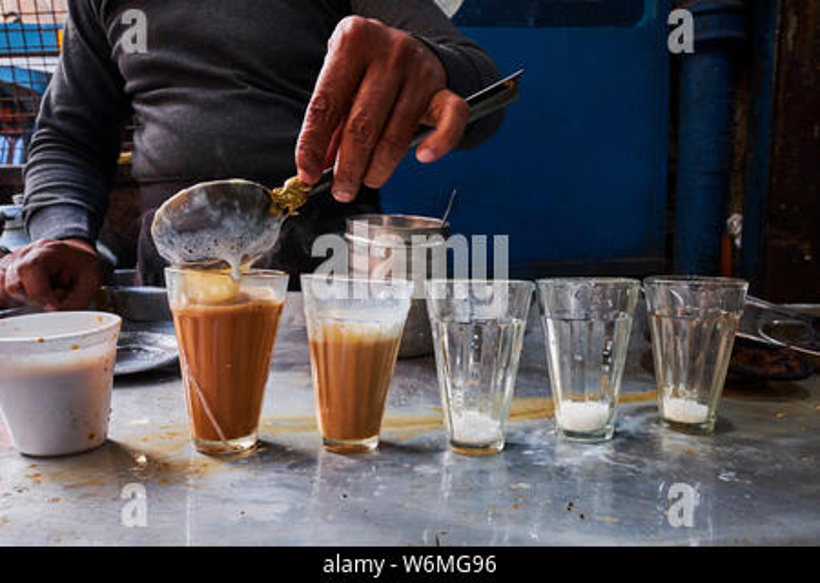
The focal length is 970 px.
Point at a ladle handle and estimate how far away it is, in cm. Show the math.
Position in the image: (476, 113)
Opposite edges: (310, 192), (522, 75)
Span in pixels = √((522 - 310)² + (192 - 75)²) = 242 px
Actual span ≈ 15.1 cm
Distance = focal length · actual span / span in pixels = 970 · 15.1 / 242 = 60.5 cm
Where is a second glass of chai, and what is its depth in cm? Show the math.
Position in the image: (225, 350)
Opposite edges: (225, 452), (226, 270)
Span in pixels = √((226 - 225)² + (452 - 270)²) = 182 px
Actual span ≈ 9.6 cm
Distance = focal length · actual span / span in pixels = 970 · 9.6 / 182 = 51.2 cm
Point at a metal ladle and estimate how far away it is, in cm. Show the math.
Position in the image: (261, 206)
Opposite edges: (159, 250), (516, 90)
Span in pixels = √((516 - 159)² + (250 - 90)²) = 391 px
Actual span ≈ 22.0 cm
Distance = focal length · actual span / span in pixels = 970 · 22.0 / 391 = 54.6 cm
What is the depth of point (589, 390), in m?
0.536
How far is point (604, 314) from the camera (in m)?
0.540
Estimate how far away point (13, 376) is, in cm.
49.9
